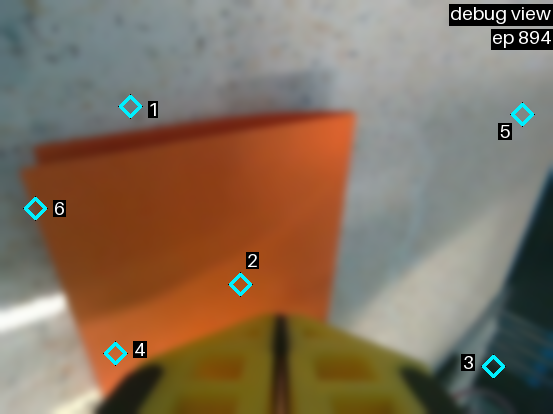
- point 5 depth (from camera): 29.4 centimetres
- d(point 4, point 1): 6.9 centimetres
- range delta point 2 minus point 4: 2.1 centimetres
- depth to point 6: 7.0 centimetres
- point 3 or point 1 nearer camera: point 1
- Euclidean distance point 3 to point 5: 59.2 centimetres
